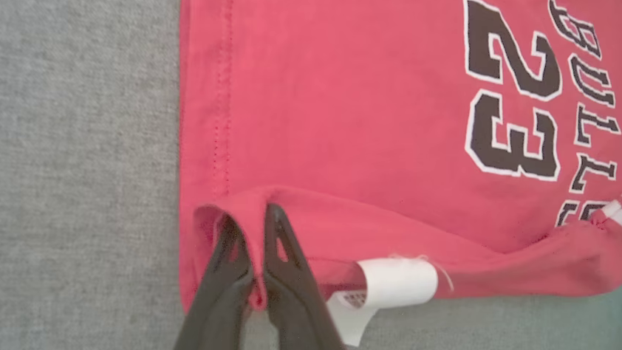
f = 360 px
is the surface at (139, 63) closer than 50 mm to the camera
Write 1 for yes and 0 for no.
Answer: 0
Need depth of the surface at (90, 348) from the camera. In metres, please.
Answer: 0.102 m.
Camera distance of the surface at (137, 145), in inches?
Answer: 4.4 in.
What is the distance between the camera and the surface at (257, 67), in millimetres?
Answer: 134 mm.
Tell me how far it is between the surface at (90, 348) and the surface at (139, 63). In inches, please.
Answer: 3.7 in.
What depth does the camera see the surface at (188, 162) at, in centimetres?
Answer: 11.8 cm.
